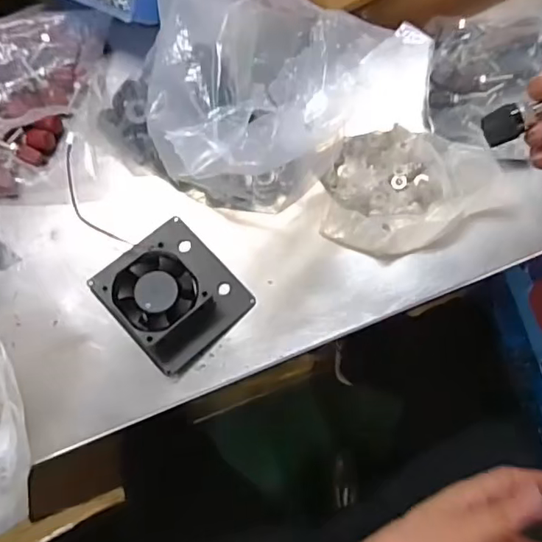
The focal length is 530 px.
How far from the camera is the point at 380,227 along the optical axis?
397 mm

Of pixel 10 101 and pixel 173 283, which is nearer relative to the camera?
pixel 173 283

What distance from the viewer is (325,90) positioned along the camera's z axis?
342 mm

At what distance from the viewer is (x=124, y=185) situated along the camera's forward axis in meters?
0.45

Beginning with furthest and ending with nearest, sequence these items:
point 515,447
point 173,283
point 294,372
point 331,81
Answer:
point 294,372 → point 515,447 → point 173,283 → point 331,81

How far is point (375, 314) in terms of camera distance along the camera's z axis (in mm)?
402

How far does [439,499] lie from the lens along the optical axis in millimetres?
355

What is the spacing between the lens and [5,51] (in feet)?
1.46

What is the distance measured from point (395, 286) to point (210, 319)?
0.15 meters

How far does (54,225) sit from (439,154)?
1.023ft

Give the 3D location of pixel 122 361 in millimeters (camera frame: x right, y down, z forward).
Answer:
(-113, 72, 415)

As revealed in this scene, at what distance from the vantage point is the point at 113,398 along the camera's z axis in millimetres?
407

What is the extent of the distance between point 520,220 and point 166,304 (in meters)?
0.28

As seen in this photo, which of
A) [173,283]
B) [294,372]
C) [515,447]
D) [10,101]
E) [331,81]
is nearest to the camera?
[331,81]

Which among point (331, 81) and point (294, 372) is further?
point (294, 372)

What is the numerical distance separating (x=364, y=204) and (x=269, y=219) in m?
0.09

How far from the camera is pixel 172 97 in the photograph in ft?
0.99

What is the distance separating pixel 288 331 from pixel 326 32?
0.688 ft

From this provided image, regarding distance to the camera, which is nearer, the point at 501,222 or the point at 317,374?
the point at 501,222

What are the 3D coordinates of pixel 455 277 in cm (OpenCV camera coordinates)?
(14.5, 0.7, 39.9)

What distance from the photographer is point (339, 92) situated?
34.4cm

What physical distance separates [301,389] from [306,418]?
6.1cm

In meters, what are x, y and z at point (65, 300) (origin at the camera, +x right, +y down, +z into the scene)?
(-0.162, 0.026, 0.435)
